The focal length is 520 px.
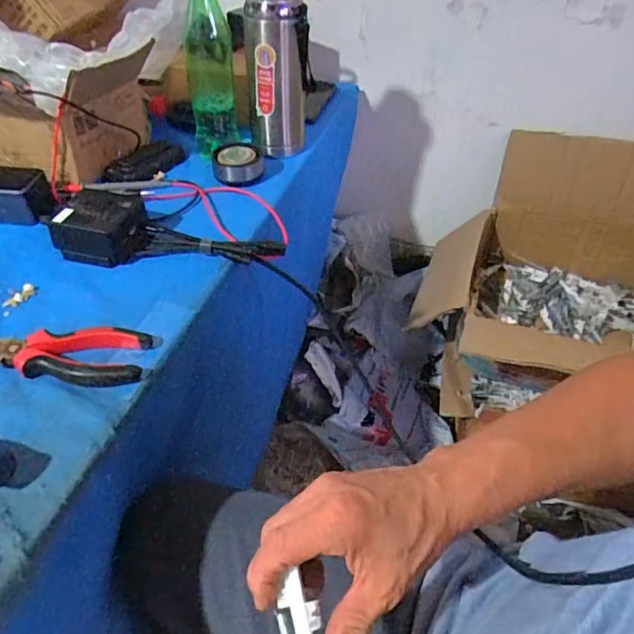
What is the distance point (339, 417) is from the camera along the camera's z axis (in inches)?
44.70

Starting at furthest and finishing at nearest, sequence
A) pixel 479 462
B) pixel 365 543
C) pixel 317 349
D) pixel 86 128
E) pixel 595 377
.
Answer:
pixel 317 349
pixel 86 128
pixel 595 377
pixel 479 462
pixel 365 543

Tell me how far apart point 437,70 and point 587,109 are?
11.61 inches

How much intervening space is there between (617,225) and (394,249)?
416mm

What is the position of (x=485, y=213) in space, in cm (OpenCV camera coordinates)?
(31.9, -19.8, 97.9)

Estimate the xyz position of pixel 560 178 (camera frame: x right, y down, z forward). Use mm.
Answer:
(437, -250, 925)

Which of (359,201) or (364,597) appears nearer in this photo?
(364,597)

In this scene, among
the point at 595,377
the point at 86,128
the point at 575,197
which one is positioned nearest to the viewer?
the point at 595,377

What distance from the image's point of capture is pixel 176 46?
29.66 inches

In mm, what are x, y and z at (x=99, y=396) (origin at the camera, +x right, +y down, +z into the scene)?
(-178, 64, 426)

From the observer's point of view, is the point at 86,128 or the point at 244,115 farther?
the point at 244,115

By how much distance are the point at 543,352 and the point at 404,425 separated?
470 millimetres

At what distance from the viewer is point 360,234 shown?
108.4cm

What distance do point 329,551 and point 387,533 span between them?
0.035 metres

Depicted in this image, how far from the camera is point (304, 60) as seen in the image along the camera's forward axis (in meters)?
0.657

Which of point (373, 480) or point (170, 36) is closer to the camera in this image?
point (373, 480)

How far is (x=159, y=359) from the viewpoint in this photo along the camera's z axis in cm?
46.2

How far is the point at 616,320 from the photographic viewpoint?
3.120 feet

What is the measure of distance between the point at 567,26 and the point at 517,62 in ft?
0.283

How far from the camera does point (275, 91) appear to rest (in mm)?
668

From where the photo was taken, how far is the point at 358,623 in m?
0.302

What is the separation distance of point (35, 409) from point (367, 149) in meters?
0.802

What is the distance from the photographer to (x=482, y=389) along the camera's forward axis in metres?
0.938
